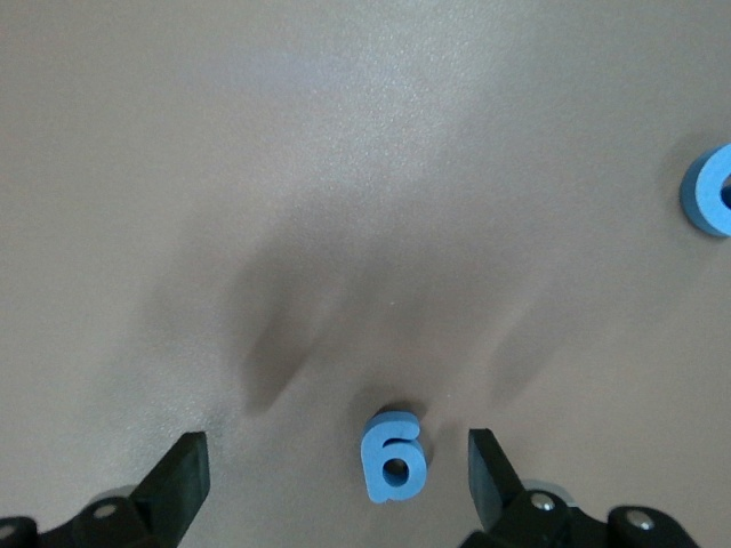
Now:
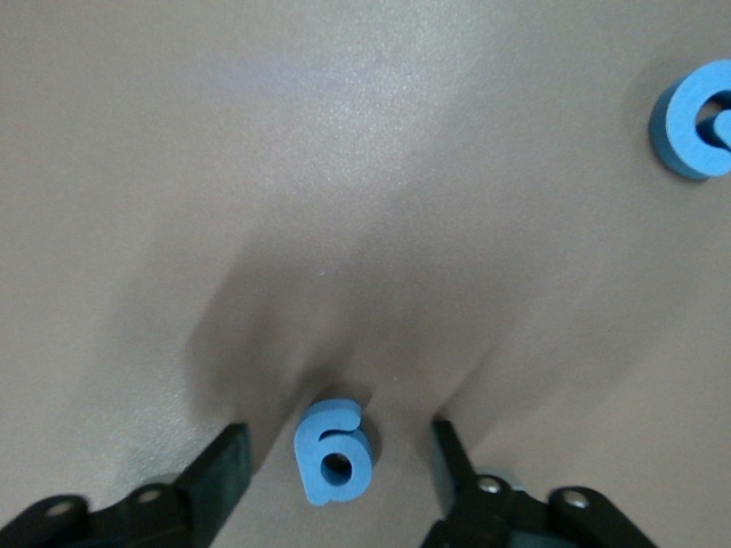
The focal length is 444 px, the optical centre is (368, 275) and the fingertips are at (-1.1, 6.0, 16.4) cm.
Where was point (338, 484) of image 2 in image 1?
[396, 485]
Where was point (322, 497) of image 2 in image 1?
[382, 495]
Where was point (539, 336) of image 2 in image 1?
[576, 362]
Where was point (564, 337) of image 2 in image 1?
[598, 365]
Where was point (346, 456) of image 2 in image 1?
[405, 461]
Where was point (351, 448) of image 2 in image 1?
[409, 454]
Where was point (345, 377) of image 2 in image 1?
[404, 392]
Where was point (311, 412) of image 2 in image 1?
[377, 422]
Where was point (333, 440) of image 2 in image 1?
[394, 447]
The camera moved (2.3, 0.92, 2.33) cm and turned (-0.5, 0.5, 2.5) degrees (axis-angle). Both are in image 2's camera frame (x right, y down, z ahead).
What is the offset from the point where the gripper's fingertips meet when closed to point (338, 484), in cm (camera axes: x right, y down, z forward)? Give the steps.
In image 1: (396, 485)
Lens distortion: small
With the camera's turn undone = (396, 485) rotated by (0.5, -0.5, -2.5) degrees = (401, 479)
Parallax in x = 401 - 338 = 63 px
Pixels from centre = 401 - 368 = 33 px
Depth = (focal length · move right - pixels from centre · move ahead) / parallax = (444 · 2.3 - 33 · 2.33) / 63 = (1021.2 - 76.89) / 63 = 944.31 / 63 = 15.0 cm
Right of the camera = (x - centre x) · depth / focal length = (338 - 368) · 15.0 / 444 = -1.0 cm
Down from the camera = (y - centre y) · depth / focal length = (484 - 275) · 15.0 / 444 = 7.1 cm
Offset = (right, down, depth) - fingertips = (-1.0, 7.1, 15.0) - (-1.1, 6.0, 16.4) = (0.1, 1.1, -1.4) cm
Between the fingers? yes
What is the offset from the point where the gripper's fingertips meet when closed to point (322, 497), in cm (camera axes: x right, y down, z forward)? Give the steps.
In image 1: (382, 495)
Lens distortion: small
With the camera's turn undone = (382, 495) rotated by (0.5, -0.5, -2.5) degrees = (388, 489)
Parallax in x = 388 - 322 = 66 px
Pixels from centre = 388 - 368 = 20 px
Depth = (focal length · move right - pixels from centre · move ahead) / parallax = (444 · 2.3 - 20 · 2.33) / 66 = (1021.2 - 46.6) / 66 = 974.6 / 66 = 14.8 cm
Right of the camera = (x - centre x) · depth / focal length = (322 - 368) · 14.8 / 444 = -1.5 cm
Down from the camera = (y - centre y) · depth / focal length = (497 - 275) · 14.8 / 444 = 7.4 cm
Offset = (right, down, depth) - fingertips = (-1.5, 7.4, 14.8) - (-1.1, 6.0, 16.4) = (-0.4, 1.4, -1.6) cm
Between the fingers? maybe
